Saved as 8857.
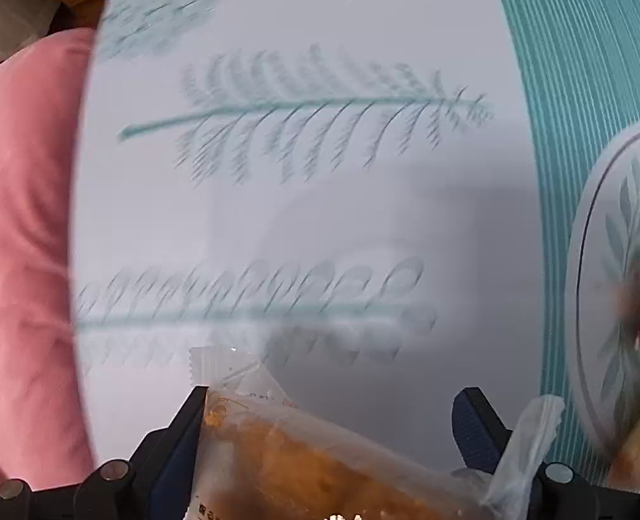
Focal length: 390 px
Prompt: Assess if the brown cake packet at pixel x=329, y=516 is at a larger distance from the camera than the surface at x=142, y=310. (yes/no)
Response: No

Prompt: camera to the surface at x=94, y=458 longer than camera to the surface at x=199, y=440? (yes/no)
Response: Yes

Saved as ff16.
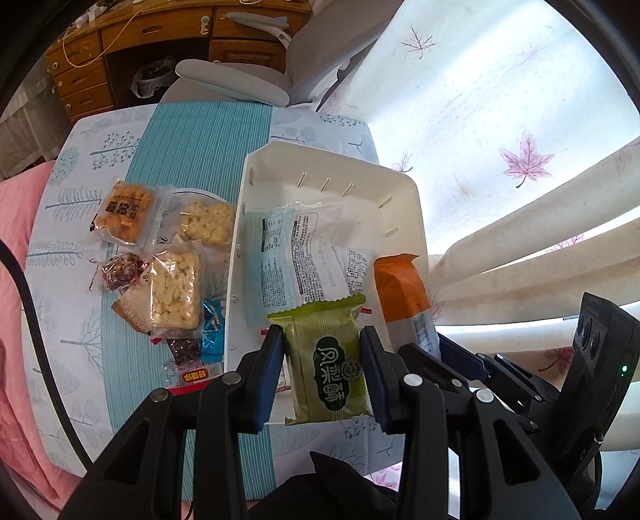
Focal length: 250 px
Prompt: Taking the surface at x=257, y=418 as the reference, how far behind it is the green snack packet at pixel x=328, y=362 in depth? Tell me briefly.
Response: It's 1.8 inches deeper.

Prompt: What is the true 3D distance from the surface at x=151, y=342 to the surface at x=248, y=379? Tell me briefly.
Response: roughly 10.1 inches

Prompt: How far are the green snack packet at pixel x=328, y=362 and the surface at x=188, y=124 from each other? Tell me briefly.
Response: ~17.2 inches

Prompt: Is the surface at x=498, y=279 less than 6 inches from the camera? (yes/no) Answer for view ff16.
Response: No

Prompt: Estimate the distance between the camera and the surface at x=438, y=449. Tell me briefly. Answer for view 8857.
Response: The depth is 5.1 inches.

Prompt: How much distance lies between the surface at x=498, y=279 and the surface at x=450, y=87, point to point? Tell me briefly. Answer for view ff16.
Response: Roughly 12.0 inches.

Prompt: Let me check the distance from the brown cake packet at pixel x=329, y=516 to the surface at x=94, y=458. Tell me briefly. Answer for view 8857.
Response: Somewhere around 5.3 inches.

